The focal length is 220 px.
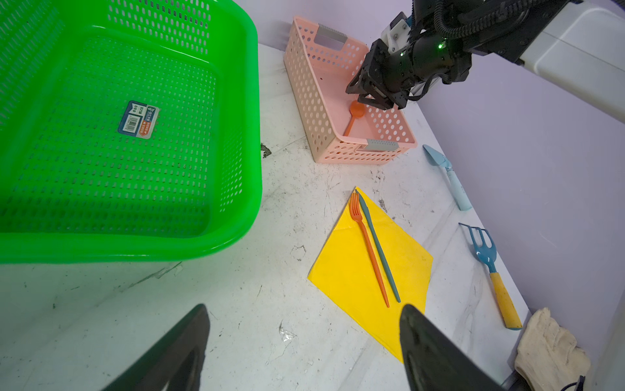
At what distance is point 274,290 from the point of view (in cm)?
27.8

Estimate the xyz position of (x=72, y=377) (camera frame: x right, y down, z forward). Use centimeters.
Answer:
(-19.2, 14.2, 18.0)

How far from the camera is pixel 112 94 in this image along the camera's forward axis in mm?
291

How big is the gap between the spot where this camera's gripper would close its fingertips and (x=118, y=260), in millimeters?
149

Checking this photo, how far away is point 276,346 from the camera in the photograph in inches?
9.95

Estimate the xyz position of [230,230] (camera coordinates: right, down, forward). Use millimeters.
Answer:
(-67, 31, 194)

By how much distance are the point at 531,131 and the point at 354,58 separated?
0.476m

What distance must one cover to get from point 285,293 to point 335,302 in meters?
0.073

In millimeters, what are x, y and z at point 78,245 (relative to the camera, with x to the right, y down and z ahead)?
(-153, 33, 147)

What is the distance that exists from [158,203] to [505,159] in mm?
793

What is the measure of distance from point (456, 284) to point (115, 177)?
0.576 meters

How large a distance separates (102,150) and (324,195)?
303 millimetres

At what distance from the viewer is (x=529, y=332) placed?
45.8 centimetres

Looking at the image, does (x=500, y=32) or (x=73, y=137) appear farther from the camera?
(x=73, y=137)

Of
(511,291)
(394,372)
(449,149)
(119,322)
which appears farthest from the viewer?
(449,149)

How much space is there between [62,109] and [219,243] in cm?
26.0

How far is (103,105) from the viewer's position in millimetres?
280

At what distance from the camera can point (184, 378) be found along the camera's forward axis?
0.260ft

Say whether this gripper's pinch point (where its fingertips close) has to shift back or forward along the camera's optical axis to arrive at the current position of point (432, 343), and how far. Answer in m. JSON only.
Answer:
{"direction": "back", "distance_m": 0.022}

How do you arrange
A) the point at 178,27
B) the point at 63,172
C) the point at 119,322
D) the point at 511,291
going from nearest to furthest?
the point at 119,322
the point at 63,172
the point at 178,27
the point at 511,291

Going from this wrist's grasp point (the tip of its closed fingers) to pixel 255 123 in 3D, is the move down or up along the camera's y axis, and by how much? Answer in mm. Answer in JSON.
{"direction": "up", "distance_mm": 126}

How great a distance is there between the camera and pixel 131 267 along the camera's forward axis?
0.741ft

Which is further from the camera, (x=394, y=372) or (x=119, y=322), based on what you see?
(x=394, y=372)

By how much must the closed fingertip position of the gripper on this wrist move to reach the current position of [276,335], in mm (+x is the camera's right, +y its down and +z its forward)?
(-34, 106, 163)

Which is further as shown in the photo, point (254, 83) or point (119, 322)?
point (254, 83)

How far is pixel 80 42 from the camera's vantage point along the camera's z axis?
0.300 m

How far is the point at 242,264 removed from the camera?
0.275 meters
